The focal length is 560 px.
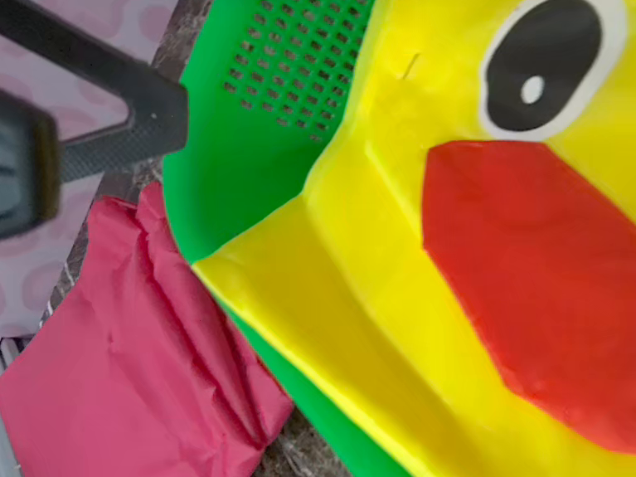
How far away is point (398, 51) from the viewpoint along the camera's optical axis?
0.810 feet

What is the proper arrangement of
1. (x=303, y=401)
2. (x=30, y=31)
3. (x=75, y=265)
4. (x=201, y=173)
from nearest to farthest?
(x=30, y=31)
(x=303, y=401)
(x=201, y=173)
(x=75, y=265)

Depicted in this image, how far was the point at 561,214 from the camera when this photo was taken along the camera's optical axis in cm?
18.1

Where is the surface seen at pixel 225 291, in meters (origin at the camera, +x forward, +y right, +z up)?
(0.231, -0.037, -0.020)

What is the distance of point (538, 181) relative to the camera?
189 millimetres

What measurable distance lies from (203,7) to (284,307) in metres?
0.33

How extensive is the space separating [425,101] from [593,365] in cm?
12.0

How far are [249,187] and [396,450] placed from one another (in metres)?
0.16

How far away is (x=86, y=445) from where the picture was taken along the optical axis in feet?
1.33

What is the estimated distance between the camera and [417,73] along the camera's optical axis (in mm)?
239

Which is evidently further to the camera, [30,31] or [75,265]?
[75,265]

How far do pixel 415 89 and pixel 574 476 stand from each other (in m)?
0.15

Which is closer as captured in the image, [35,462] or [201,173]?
[201,173]

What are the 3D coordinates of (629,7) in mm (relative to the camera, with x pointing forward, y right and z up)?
(175, 103, 71)

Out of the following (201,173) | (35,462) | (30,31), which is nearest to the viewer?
(30,31)

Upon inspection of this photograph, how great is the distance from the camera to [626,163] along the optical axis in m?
0.17

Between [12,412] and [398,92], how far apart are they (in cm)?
42.4

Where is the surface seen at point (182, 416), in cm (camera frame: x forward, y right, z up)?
(34.8, -8.1, -10.0)

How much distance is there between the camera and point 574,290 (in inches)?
6.70

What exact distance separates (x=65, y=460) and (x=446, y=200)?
0.35 meters

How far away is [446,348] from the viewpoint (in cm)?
18.9

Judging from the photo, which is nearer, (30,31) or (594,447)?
(30,31)

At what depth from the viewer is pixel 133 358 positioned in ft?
1.26
